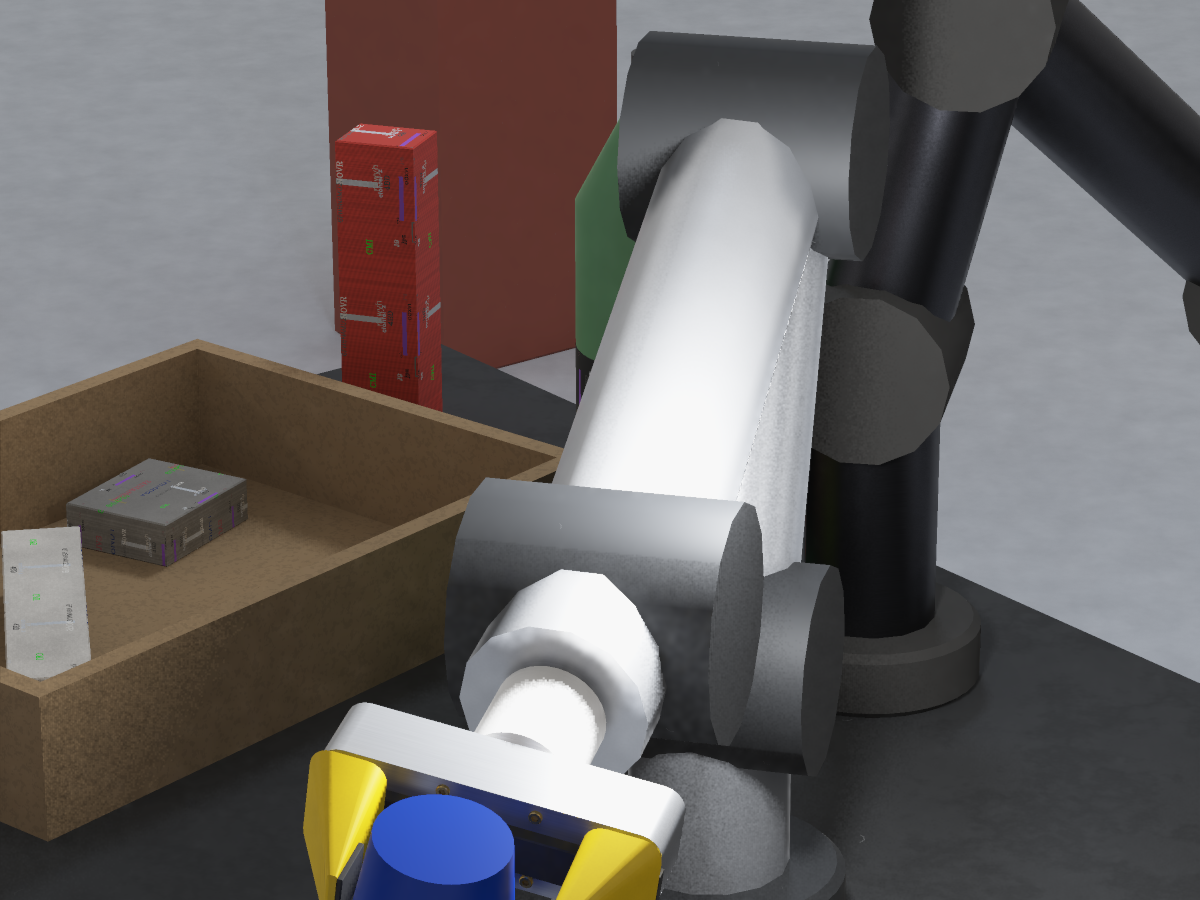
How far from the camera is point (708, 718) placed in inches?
56.47

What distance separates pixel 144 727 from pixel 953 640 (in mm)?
411

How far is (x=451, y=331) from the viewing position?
15.055 feet

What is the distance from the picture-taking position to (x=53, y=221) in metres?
5.20

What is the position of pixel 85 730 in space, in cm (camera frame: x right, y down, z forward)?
(-24.4, 13.3, 183.5)

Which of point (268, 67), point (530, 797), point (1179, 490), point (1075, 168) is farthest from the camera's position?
point (268, 67)

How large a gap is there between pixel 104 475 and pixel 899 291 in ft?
1.80

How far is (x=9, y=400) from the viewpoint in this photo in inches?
179.51

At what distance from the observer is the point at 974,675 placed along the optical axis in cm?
198.3

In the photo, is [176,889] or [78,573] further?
[78,573]

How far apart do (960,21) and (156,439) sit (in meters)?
0.63

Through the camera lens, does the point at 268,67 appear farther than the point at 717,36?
Yes

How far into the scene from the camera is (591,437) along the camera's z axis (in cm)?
150.9

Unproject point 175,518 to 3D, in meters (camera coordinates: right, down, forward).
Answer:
(-0.234, 0.038, 2.134)

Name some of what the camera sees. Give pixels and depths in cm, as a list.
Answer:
- box (390, 262): 225.1 cm

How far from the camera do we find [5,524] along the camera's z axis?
2.17m

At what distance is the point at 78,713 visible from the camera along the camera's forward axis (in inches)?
71.98

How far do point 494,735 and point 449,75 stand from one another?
315.4 cm
